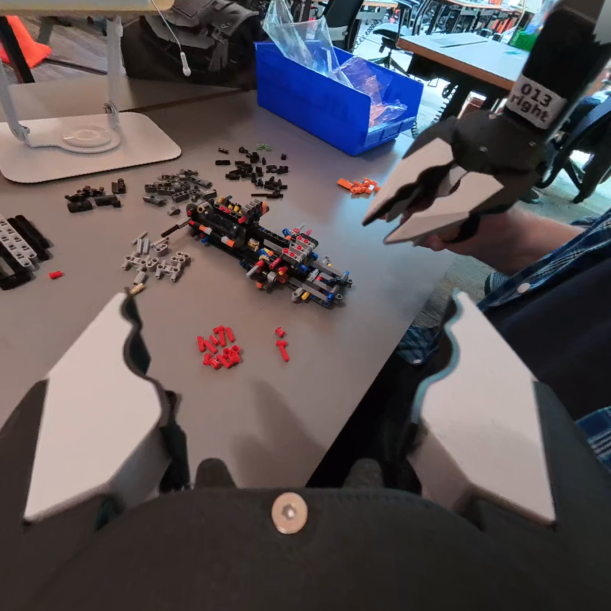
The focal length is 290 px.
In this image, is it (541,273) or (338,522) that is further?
(541,273)

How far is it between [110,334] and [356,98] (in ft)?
1.847

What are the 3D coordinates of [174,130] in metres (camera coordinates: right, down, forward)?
(-0.229, -0.302, 0.503)

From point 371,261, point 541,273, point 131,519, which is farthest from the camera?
point 371,261

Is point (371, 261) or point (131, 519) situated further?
point (371, 261)

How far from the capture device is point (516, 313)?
11.45 inches

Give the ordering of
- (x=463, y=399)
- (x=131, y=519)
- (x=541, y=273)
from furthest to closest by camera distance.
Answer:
(x=541, y=273)
(x=463, y=399)
(x=131, y=519)

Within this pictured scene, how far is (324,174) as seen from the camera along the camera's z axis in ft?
1.681

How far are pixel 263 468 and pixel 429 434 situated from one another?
0.183 meters

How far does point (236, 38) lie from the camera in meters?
0.619

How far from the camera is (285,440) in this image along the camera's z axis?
230 millimetres

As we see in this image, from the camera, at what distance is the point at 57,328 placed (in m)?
0.244

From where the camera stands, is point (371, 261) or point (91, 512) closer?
point (91, 512)

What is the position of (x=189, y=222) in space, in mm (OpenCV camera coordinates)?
(-137, -97, 342)

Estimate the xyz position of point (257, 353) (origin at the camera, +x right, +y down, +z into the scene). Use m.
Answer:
(-0.046, 0.046, 0.271)

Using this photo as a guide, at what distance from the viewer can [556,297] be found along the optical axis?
25.5cm

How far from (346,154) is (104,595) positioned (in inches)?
25.29

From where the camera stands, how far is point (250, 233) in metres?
0.344

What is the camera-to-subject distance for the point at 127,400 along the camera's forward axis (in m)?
0.071

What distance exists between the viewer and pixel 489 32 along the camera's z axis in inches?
195.47

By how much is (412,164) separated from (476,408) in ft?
0.717

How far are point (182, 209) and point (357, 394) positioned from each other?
312 millimetres

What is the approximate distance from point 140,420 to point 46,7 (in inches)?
17.79
